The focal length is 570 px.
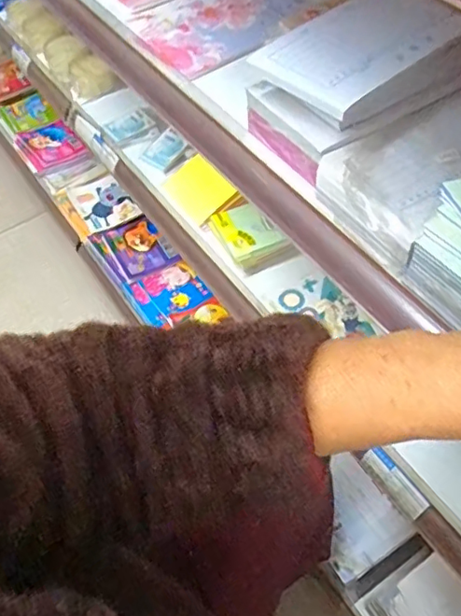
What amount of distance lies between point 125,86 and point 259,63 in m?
0.61

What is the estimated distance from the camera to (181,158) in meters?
0.86

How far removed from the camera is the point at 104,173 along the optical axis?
119.7 centimetres

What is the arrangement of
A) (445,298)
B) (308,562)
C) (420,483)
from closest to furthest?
(445,298)
(420,483)
(308,562)

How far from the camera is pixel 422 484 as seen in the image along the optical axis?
0.59 metres

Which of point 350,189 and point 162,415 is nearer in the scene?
point 162,415

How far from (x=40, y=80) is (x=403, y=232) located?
2.950ft

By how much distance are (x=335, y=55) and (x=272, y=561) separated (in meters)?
0.52

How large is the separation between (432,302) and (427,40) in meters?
0.23

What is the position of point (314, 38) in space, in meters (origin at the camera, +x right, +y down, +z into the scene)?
(0.070, -0.226, 0.463)

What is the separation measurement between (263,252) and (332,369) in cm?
45.2

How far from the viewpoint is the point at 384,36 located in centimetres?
46.8

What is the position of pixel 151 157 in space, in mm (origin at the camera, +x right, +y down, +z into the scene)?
(-122, -234, 869)

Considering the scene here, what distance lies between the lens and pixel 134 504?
28.3 centimetres

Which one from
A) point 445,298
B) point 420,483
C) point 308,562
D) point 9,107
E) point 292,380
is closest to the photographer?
point 292,380

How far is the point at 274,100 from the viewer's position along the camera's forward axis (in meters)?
0.49

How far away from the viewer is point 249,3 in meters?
0.67

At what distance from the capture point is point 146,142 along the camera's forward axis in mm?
897

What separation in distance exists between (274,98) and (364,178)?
0.400 ft

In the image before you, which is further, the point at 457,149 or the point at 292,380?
the point at 457,149

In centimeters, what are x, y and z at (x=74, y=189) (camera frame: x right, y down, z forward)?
(-32.2, -24.3, 115.9)

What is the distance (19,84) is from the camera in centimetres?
142.2

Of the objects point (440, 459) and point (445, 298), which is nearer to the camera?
point (445, 298)
